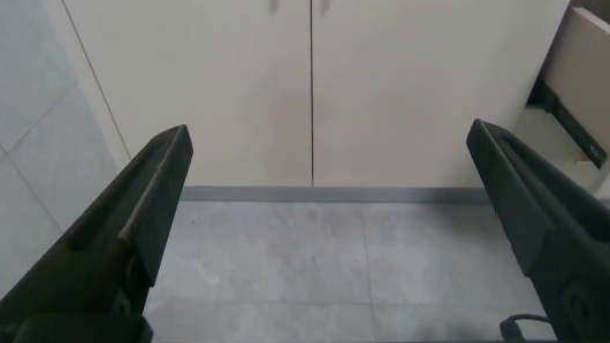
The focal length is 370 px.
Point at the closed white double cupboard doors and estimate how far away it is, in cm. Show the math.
Position in the image: (305, 55)
Endpoints: (91, 63), (540, 63)
Apparent size = 540 - 91 = 449 px
Real size ~ 81.2 cm
Distance from the camera = focal length * real size / apparent size = 370 * 81.2 / 449 = 66.9 cm
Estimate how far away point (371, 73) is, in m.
0.683
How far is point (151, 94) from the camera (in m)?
0.713
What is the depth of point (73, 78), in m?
0.674
